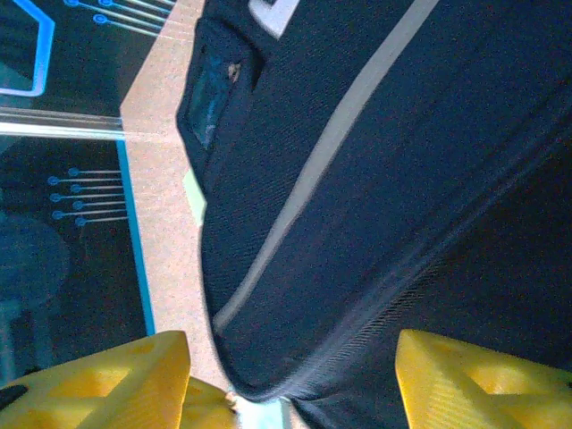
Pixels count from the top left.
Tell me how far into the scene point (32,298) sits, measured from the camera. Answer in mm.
Around 658 millimeters

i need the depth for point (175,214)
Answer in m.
Around 0.57 meters

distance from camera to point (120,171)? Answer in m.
Around 0.81 meters

